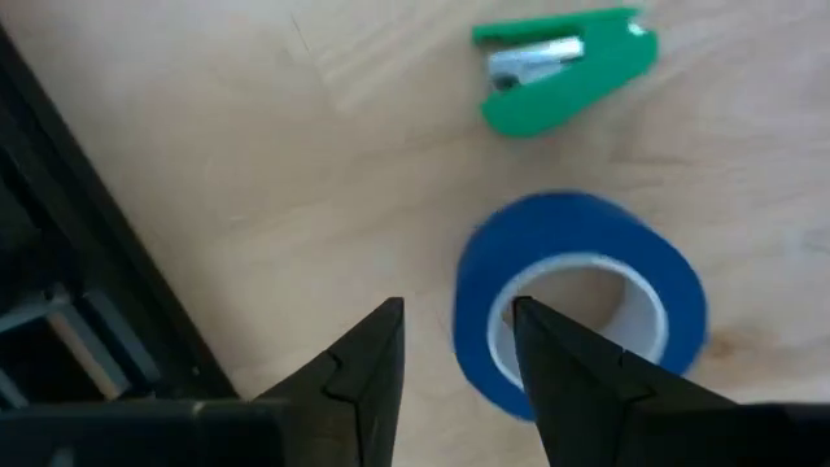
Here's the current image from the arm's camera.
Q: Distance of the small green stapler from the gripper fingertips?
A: 6.4 cm
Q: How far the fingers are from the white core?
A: 4.7 cm
